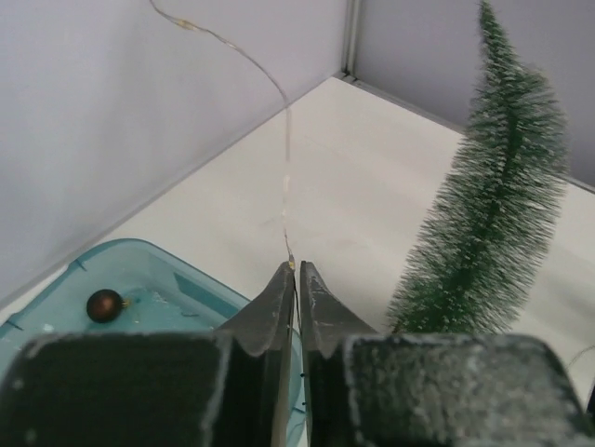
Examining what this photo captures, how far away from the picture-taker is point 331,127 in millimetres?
786

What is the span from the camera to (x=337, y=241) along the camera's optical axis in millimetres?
608

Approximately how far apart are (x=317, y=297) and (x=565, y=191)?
763mm

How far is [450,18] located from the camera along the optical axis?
2.388 feet

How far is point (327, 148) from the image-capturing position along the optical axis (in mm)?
745

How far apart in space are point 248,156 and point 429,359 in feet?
2.372

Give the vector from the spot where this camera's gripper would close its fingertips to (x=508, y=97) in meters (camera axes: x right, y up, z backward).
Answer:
(0.159, 0.115, -0.122)

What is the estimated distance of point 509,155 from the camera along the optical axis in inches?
11.42

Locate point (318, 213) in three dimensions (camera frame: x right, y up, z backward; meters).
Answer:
(0.031, 0.022, -0.644)

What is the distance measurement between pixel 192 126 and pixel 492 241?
538mm

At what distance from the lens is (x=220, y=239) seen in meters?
0.611

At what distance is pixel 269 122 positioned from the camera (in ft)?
2.610

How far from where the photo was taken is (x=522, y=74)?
10.54 inches

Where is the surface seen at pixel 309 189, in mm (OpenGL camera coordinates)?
(16, 69, -678)

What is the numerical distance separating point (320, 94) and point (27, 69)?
0.582 metres

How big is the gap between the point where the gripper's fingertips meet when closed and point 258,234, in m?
0.473

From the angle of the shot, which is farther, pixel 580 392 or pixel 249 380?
pixel 580 392

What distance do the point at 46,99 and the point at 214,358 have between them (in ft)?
1.821

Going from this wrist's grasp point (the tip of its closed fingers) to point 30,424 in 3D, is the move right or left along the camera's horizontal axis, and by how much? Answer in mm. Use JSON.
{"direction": "left", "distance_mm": 21}

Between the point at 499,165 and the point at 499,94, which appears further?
the point at 499,165

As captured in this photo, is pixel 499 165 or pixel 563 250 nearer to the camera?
pixel 499 165

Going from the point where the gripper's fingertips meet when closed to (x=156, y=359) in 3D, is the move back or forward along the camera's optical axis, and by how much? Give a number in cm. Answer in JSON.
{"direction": "back", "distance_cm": 11.6}

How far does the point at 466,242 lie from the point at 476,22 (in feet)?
1.916

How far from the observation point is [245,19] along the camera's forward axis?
2.057ft

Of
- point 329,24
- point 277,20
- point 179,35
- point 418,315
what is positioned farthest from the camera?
point 329,24

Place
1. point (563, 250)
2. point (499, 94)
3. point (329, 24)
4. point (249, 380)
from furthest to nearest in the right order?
point (329, 24) → point (563, 250) → point (499, 94) → point (249, 380)

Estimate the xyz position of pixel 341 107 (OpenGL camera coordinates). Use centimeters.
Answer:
(9.3, 27.0, -82.7)
